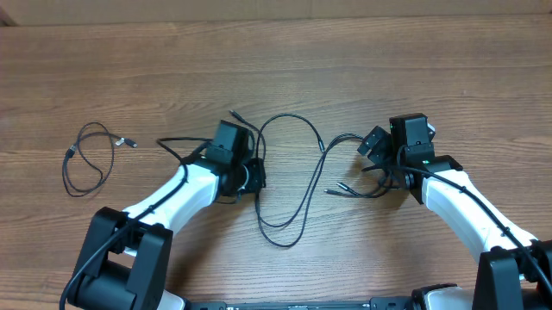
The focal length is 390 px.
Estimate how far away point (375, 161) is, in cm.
80.0
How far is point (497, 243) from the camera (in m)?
0.46
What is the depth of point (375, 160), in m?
0.80
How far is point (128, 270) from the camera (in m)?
0.47
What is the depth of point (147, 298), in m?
0.45
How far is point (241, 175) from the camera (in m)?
0.76
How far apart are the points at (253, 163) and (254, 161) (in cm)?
0.4
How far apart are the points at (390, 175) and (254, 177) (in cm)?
27.7
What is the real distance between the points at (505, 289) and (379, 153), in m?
0.40
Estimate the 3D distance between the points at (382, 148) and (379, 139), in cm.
2.7
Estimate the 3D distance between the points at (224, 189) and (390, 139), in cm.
35.6
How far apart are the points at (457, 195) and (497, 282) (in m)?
0.15
